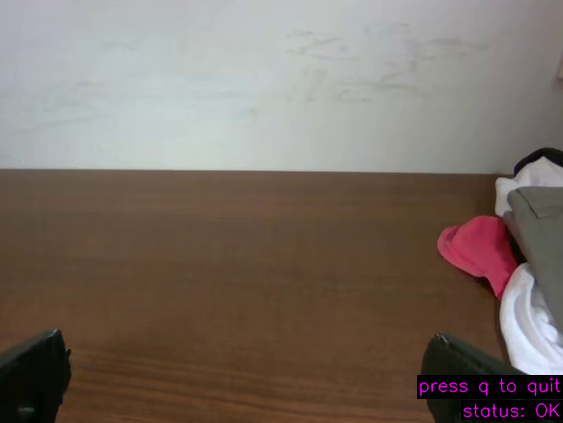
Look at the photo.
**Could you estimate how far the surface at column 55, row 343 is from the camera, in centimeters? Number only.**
8.4

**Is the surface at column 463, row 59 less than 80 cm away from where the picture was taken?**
yes

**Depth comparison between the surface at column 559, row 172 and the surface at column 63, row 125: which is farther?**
surface at column 63, row 125

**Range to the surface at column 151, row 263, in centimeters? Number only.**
41.1

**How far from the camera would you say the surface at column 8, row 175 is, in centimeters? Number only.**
63.2

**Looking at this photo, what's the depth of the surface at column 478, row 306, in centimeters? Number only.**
35.7

